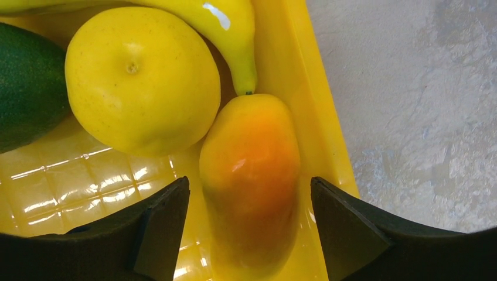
From the hand's current position, the round yellow fruit at pixel (140, 76) is to the left.
Laterally, the banana lies away from the gripper tips by 1.6 centimeters left.
Counting only the direction the gripper points, the dark green fruit at pixel (26, 88) is ahead of the jaw tips by 1.9 centimeters.
With respect to the gripper tips, the lateral displacement of the dark green fruit at pixel (26, 88) is 10.6 centimeters left.
Measured at the fingertips, my distance to the orange-yellow mango is 3.1 centimeters.
From the viewpoint of this photo, the round yellow fruit at pixel (140, 76) is 10.4 centimeters away.
